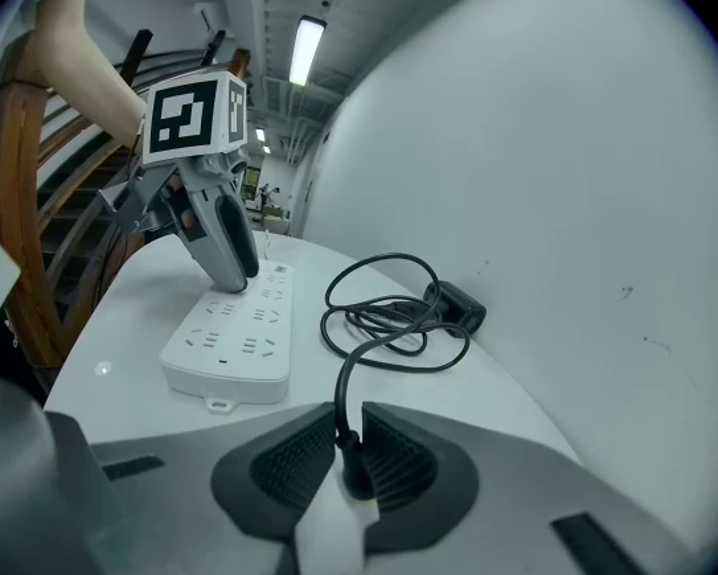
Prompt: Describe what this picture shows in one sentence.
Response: A gripper in the foreground holds the end of a black cable over a white table, while another gripper with a marker cube on it reaches down to a white power strip.

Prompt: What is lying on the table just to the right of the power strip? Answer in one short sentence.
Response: A loosely coiled black cable is lying to the right of the power strip.

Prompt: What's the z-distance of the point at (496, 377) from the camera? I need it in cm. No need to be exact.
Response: 26 centimetres.

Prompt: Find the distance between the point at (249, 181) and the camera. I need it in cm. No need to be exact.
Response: 415 centimetres.

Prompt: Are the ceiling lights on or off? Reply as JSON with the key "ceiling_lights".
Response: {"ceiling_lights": "on"}

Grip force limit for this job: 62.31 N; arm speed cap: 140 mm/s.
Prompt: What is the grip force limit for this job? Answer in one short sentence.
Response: The grip force limit is 62.31 N.

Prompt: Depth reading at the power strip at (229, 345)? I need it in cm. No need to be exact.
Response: 12 centimetres.

